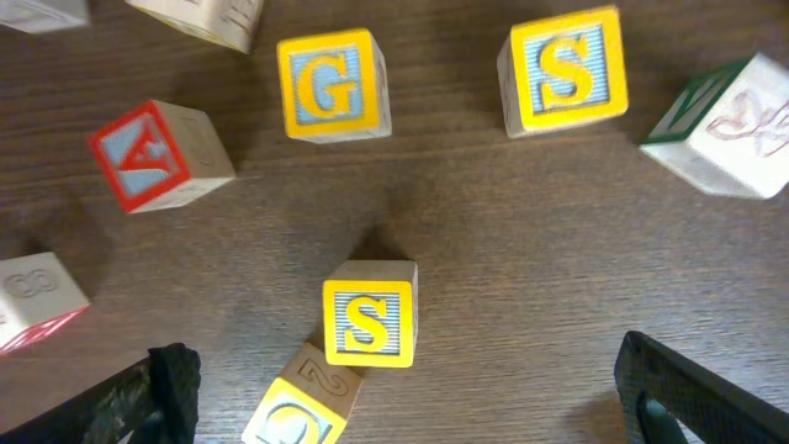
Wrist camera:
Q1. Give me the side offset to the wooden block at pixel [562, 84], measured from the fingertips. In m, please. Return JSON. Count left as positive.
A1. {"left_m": -0.051}

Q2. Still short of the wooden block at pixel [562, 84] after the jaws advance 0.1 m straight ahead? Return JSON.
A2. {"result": false}

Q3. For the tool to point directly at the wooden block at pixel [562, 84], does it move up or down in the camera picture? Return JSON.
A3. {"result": "up"}

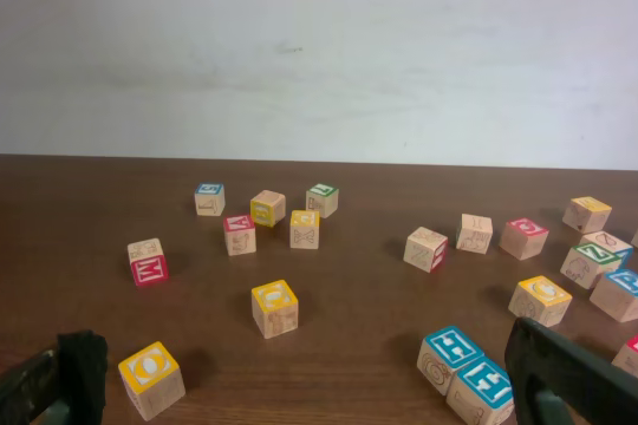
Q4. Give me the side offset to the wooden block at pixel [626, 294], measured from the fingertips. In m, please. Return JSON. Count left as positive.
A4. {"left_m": -0.281}

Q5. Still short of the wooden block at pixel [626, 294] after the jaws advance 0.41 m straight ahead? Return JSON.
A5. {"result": false}

